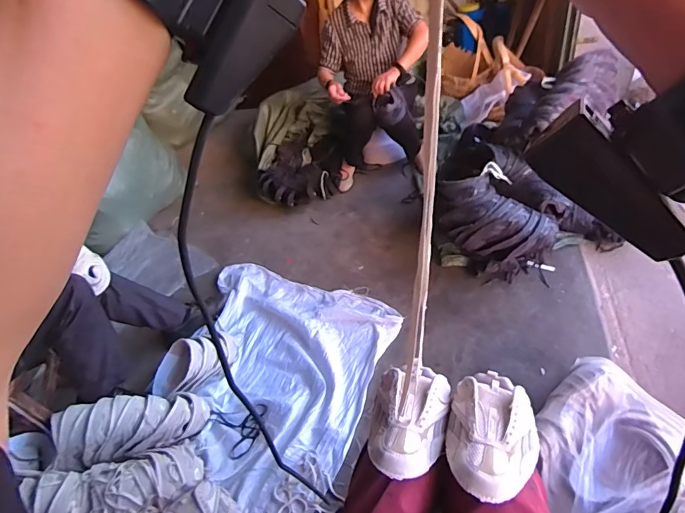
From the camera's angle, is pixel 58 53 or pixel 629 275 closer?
pixel 58 53

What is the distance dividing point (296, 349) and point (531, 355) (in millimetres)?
701

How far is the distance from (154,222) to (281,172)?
633mm

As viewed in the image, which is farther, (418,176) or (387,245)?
(418,176)

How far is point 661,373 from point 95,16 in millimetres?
1439

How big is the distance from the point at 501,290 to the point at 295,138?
4.126ft

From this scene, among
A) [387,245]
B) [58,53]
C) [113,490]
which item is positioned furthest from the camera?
[387,245]

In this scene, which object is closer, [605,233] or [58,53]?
[58,53]

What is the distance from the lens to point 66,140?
165 mm

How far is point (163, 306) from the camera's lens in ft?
4.322

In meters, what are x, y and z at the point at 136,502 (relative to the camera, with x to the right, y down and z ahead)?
(-0.459, 0.548, 0.940)

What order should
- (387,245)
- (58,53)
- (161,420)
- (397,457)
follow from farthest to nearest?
(387,245) → (161,420) → (397,457) → (58,53)

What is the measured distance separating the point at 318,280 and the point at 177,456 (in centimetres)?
75.6

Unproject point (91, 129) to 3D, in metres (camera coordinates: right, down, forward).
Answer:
(-0.102, -0.051, 0.171)

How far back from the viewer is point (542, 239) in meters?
1.335

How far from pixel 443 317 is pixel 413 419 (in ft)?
2.392

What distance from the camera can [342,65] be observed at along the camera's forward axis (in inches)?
75.99

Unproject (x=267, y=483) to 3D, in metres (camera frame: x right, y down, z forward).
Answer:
(-0.185, 0.559, 1.038)

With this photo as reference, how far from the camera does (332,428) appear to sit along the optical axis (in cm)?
112.4

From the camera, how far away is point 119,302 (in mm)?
1161

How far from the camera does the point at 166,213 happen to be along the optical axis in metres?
2.007

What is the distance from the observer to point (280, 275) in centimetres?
163.8

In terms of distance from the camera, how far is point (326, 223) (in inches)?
73.19
